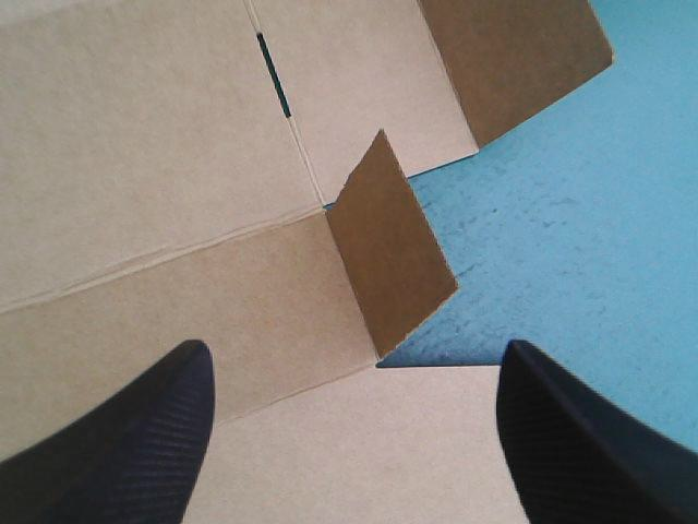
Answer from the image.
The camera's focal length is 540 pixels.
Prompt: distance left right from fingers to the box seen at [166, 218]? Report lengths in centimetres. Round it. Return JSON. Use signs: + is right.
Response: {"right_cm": -11}

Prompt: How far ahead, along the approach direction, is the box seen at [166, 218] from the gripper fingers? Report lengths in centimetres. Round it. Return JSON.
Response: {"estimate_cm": 20}

